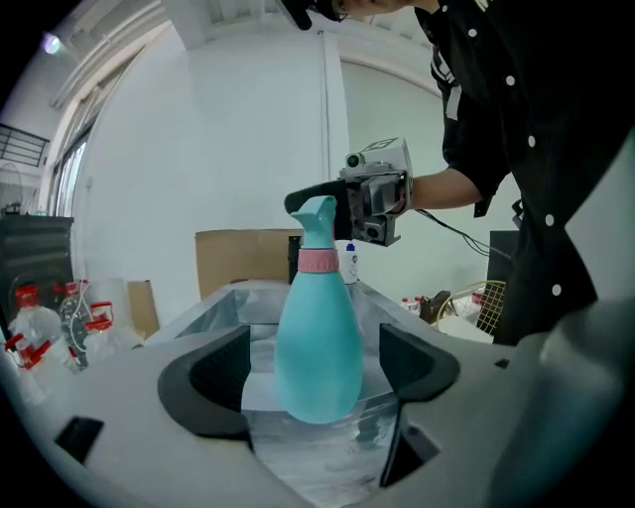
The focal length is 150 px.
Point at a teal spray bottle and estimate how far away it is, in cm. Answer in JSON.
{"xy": [318, 336], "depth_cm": 10.7}
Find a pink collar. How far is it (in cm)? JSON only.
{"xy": [320, 262], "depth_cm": 11.7}
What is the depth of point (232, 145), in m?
0.555
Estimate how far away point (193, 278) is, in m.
0.578
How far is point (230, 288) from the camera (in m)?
0.463
